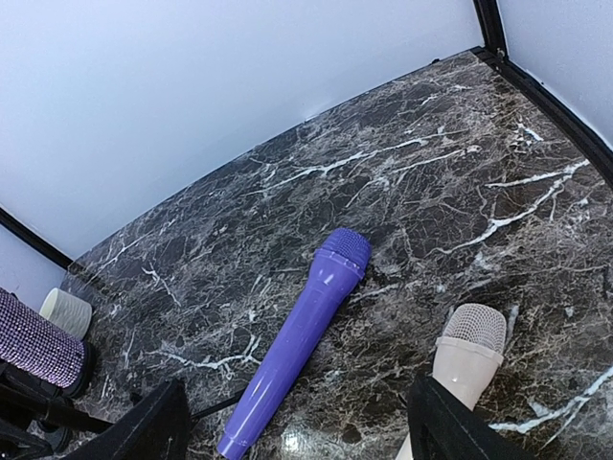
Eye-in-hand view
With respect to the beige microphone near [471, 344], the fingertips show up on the left side of the frame.
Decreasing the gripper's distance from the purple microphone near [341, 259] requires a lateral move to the right.
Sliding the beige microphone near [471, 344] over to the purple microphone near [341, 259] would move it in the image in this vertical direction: up.
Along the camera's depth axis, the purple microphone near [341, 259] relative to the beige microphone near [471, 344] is farther.
